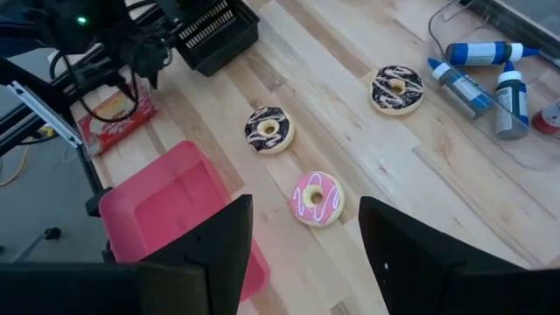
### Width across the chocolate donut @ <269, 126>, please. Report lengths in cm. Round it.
About 8 cm.

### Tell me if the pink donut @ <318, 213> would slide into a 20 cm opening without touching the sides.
Yes.

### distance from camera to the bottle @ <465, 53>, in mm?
About 427 mm.

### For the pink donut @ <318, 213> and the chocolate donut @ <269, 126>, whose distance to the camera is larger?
The chocolate donut.

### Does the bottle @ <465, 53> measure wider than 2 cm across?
Yes.

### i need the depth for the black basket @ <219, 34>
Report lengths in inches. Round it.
About 23 in.

